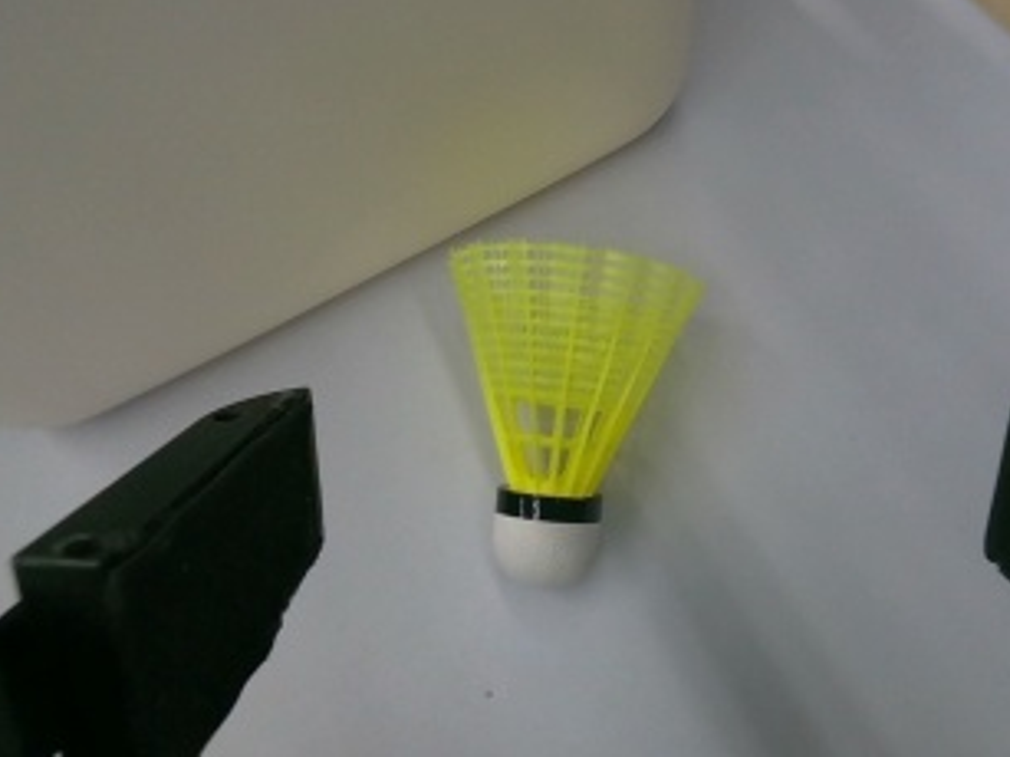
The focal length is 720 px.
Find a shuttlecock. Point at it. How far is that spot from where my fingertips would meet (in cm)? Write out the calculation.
Where the fingertips would meet: at (637, 403), depth ≈ 11.2 cm
Shuttlecock: at (574, 311), depth ≈ 16.7 cm
Ahead = object depth - fingertip depth = 16.7 - 11.2 = 5.5 cm
Right of the fingertips ≈ -1.0 cm
Down from the fingertips ≈ -1.8 cm
Total distance = sqrt(ahead^2 + right^2 + down^2) = sqrt(5.5^2 + (-1.0)^2 + (-1.8)^2) = 5.9 cm
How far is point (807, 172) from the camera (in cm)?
22.9
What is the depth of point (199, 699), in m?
0.068
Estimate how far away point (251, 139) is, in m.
0.151
